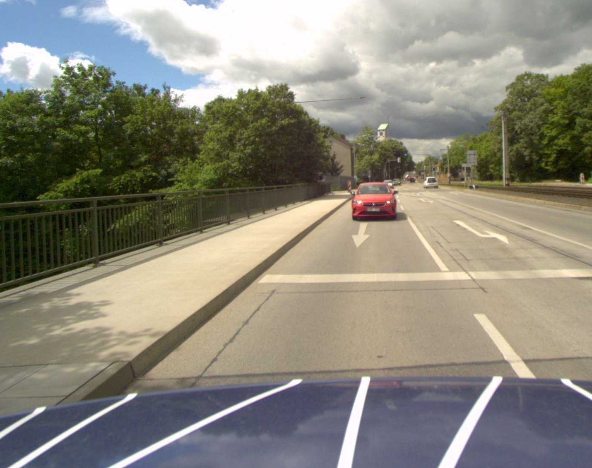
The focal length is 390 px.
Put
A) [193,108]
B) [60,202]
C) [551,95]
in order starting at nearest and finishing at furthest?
1. [60,202]
2. [193,108]
3. [551,95]

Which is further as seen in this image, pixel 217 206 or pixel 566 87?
pixel 566 87

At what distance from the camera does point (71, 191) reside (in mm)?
31335

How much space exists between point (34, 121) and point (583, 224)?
35947 mm

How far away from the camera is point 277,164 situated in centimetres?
3049

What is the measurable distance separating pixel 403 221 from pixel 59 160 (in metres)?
28.4

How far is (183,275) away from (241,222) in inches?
325

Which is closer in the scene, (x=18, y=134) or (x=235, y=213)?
(x=235, y=213)

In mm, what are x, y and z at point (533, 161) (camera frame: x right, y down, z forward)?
(37678, -11204, 55082)

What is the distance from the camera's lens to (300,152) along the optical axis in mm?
29520

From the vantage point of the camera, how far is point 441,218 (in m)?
15.2

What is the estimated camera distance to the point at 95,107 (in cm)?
3432

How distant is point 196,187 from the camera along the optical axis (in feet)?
89.5

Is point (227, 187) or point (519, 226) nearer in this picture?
point (519, 226)

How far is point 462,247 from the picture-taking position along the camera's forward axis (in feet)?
29.5

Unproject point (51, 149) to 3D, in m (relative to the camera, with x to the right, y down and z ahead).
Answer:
(-17.76, -6.51, 32.49)

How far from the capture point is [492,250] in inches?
334

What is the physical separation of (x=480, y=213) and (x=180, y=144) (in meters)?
26.7

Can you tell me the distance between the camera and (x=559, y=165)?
166 feet

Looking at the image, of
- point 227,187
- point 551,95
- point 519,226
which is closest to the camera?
point 519,226

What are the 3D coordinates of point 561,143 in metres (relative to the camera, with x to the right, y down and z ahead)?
(36.26, -11.92, 46.32)

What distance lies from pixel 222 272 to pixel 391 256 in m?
3.64

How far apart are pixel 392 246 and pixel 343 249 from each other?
4.47ft
